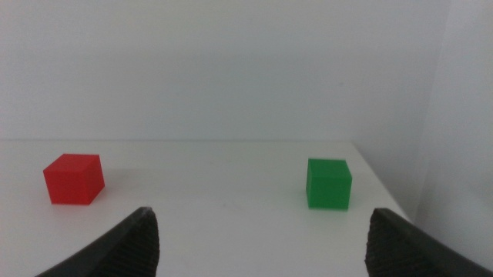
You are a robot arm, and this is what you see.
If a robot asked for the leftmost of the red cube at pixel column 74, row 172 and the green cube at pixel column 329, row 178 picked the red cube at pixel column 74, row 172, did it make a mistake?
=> no
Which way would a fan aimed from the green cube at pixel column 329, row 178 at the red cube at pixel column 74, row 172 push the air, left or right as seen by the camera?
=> left
